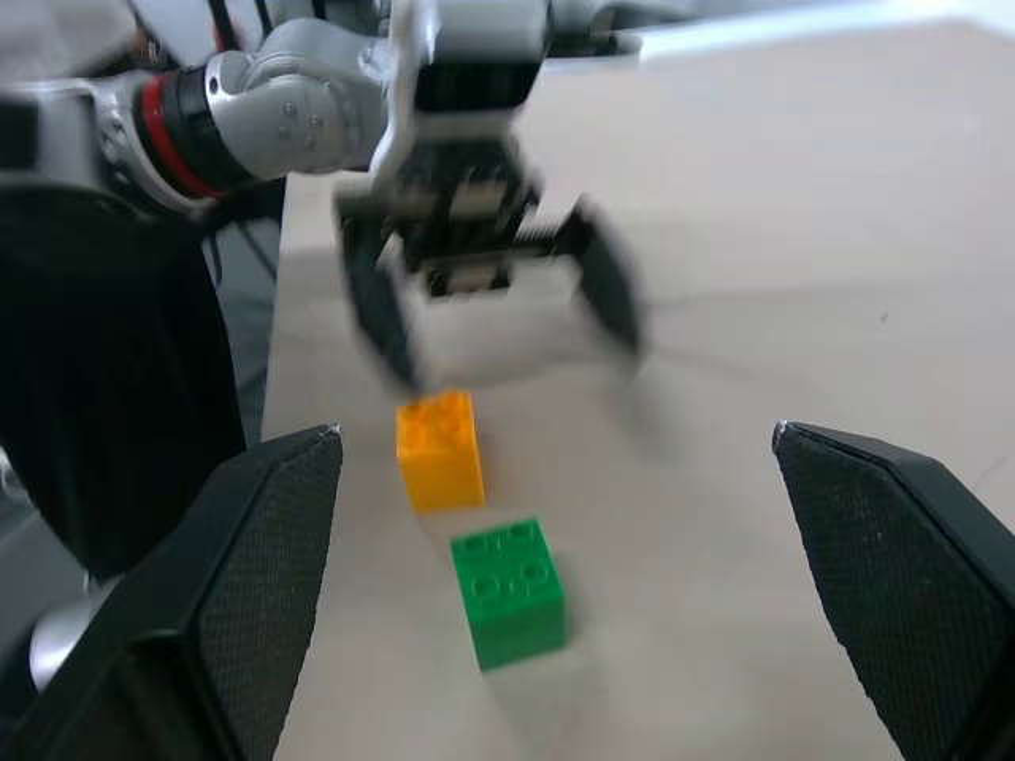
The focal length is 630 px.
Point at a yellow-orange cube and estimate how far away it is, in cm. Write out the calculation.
Location: (435, 428)
Opposite edges: (429, 398), (445, 509)
Size in pixels = sqrt((445 - 429)**2 + (509 - 398)**2) = 112 px
Physical size ~ 4.6 cm
Depth = focal length * physical size / size in pixels = 630 * 4.6 / 112 = 25.9 cm
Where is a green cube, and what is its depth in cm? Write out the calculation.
Location: (513, 590)
Opposite edges: (496, 528), (528, 655)
Size in pixels = sqrt((528 - 496)**2 + (655 - 528)**2) = 131 px
Physical size ~ 4.3 cm
Depth = focal length * physical size / size in pixels = 630 * 4.3 / 131 = 20.7 cm
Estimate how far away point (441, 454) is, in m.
0.236
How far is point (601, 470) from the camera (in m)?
0.264
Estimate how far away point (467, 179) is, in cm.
23.8
